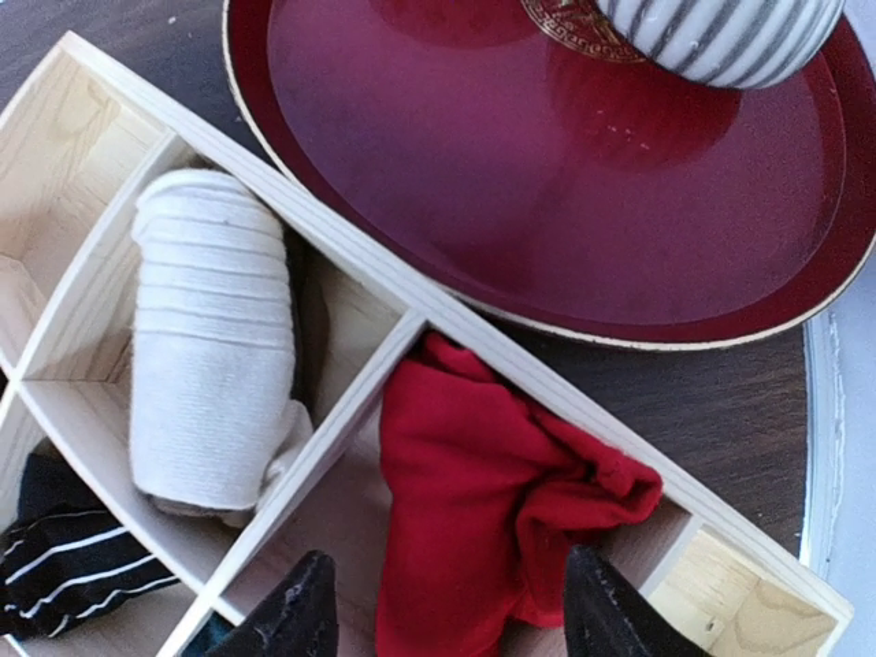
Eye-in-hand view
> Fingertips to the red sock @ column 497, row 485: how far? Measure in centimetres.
2.3 cm
